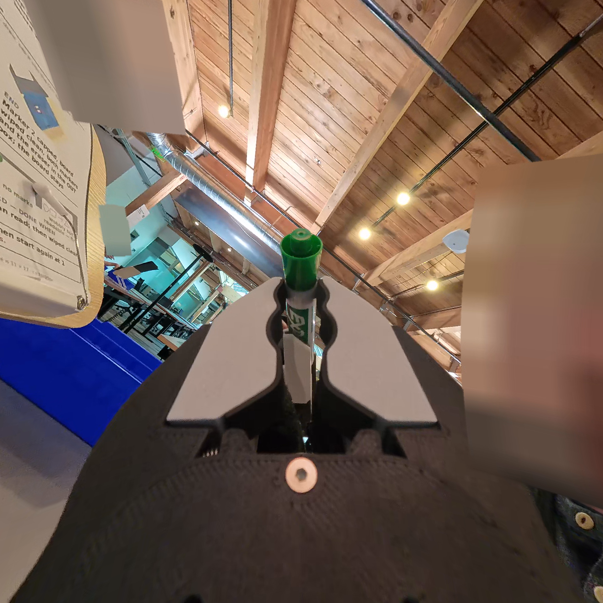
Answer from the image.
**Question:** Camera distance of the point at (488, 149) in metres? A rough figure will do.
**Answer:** The distance between the lens and the point at (488, 149) is 2.0 metres.

